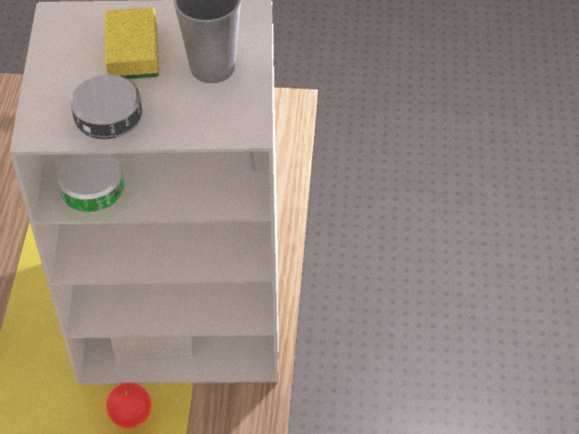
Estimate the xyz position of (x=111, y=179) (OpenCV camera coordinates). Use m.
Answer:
(-0.232, -0.049, 1.506)

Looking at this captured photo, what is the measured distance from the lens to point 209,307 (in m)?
1.751

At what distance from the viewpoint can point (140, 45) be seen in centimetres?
146.9

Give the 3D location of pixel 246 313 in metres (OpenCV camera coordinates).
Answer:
(-0.065, 0.146, 1.744)

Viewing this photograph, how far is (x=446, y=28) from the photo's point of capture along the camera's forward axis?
341.9 centimetres

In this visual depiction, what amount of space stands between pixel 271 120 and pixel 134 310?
1.524 feet

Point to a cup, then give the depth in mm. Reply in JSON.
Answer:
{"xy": [209, 36], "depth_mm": 1397}

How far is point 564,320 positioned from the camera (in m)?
2.769

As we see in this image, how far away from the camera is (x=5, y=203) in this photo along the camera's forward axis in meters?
2.067

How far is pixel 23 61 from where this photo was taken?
3.337 m

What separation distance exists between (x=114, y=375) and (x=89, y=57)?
0.569m

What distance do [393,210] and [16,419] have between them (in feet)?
4.651

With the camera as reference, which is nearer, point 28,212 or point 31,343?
point 28,212

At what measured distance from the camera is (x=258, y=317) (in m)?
1.739

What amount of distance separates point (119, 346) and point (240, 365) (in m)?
0.194

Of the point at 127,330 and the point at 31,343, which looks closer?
the point at 127,330

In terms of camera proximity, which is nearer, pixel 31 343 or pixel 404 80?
pixel 31 343

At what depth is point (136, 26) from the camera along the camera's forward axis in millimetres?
1491
